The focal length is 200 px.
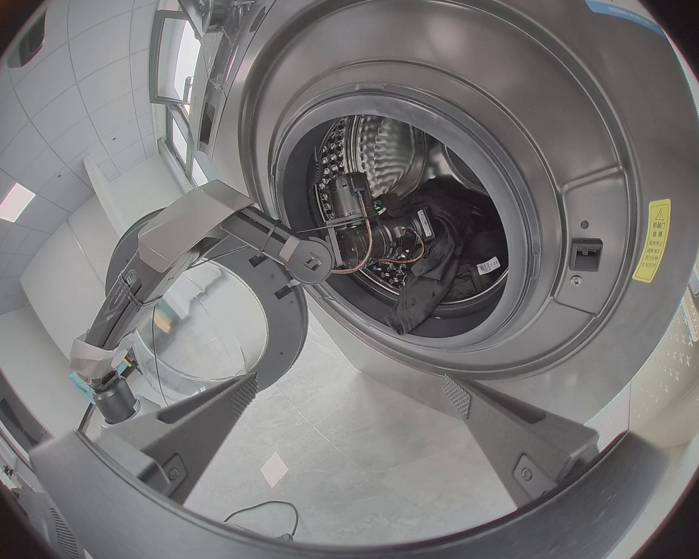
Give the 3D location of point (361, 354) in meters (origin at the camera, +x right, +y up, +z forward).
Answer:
(0.030, -0.192, 0.496)

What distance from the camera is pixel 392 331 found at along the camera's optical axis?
1.044 feet

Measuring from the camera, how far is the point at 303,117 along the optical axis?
14.2 cm

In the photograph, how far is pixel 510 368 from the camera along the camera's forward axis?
7.27 inches

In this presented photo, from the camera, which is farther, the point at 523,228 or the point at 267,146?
the point at 267,146

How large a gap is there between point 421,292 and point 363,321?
4.65 inches

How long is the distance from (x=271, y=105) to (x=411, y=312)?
13.18 inches

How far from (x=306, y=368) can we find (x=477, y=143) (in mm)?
850

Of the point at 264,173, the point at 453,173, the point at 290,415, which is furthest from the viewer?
the point at 290,415

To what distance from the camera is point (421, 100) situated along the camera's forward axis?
9.0 centimetres

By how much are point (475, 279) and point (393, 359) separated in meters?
0.223

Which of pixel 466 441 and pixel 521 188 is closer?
pixel 521 188

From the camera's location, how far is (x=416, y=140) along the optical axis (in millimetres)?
336

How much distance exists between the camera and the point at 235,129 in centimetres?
20.4

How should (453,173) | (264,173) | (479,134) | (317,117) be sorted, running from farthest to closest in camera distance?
1. (453,173)
2. (264,173)
3. (317,117)
4. (479,134)

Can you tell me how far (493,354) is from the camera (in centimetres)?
19.3

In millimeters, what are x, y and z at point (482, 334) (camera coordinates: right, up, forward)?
(140, -58, 184)

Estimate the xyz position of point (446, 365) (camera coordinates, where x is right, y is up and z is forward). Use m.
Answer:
(0.150, -0.133, 0.278)

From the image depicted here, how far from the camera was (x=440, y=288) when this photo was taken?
29.0 centimetres

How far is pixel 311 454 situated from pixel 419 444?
308mm

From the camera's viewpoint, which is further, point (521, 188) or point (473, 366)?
point (473, 366)

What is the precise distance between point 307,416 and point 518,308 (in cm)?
67.5

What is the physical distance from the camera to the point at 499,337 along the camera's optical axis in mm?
171
